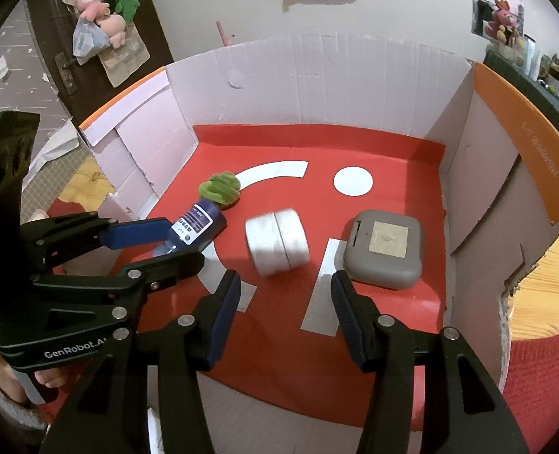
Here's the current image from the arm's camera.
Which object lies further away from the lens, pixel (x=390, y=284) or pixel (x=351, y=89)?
pixel (x=351, y=89)
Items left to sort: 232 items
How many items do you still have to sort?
I still have 232 items to sort.
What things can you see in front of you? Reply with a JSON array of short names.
["open cardboard box", "small white object", "grey rounded block", "dark blue cylinder with a label", "small green object", "black gripper fingers", "pink plush toys"]
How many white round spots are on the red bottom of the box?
Just one
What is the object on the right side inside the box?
A grey rounded block
